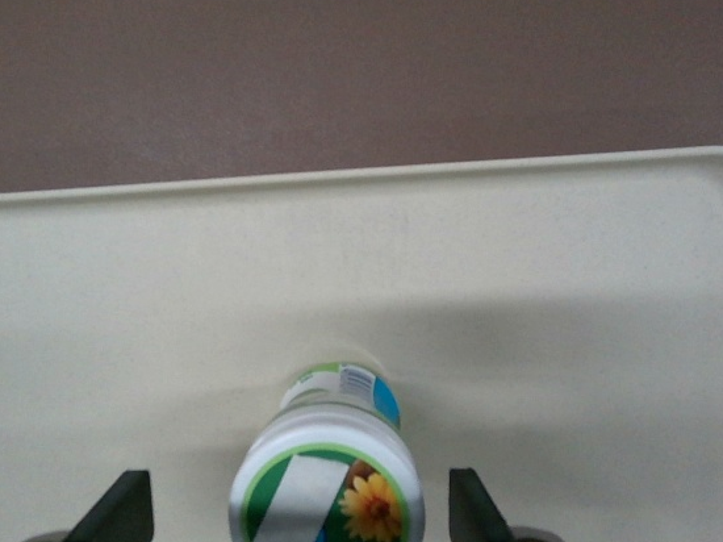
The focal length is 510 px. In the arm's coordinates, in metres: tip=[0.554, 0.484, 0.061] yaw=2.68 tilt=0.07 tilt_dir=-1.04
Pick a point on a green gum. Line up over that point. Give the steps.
Green gum: pixel (326, 516)
Going straight down, the gripper lands at: (303, 473)
Offset right in the picture ≈ 0.008 m
Offset up in the picture ≈ -0.005 m
Picture right, in the arm's axes = (cos(yaw), sin(yaw)) = (cos(2.68), sin(2.68)) = (-0.895, 0.445)
Picture up, in the arm's axes = (-sin(yaw), cos(yaw)) = (-0.445, -0.895)
Move = offset right × picture right + offset up × picture up = 0.008 × (-0.895, 0.445) + (-0.005) × (-0.445, -0.895) = (-0.005, 0.008) m
Target = tip + move = (0.554, 0.484) + (-0.005, 0.008) = (0.549, 0.492) m
Distance to move = √((-0.005)² + 0.008²) = 0.009 m
Already lined up (within 0.02 m)? 0.009 < 0.02, so yes
